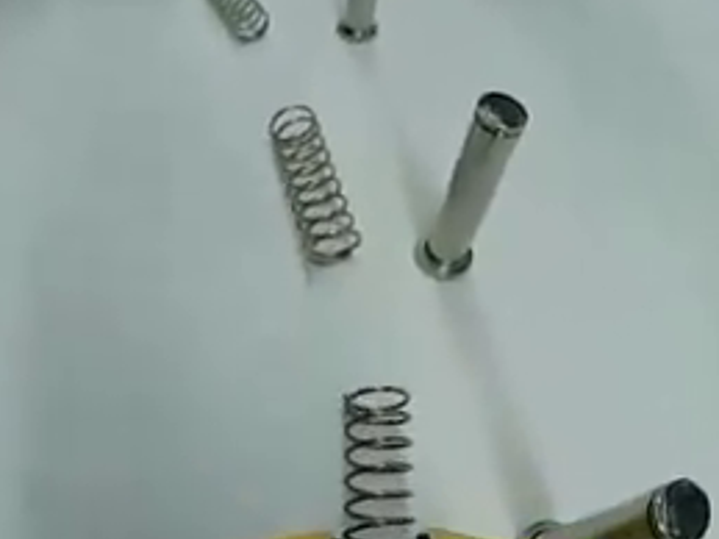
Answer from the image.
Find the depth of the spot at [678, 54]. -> Approximately 0.262 m.
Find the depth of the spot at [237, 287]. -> Approximately 0.155 m.
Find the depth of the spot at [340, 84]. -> Approximately 0.206 m.
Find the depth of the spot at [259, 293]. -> Approximately 0.155 m.
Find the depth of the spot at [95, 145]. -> Approximately 0.178 m.
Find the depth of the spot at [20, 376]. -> Approximately 0.132 m.
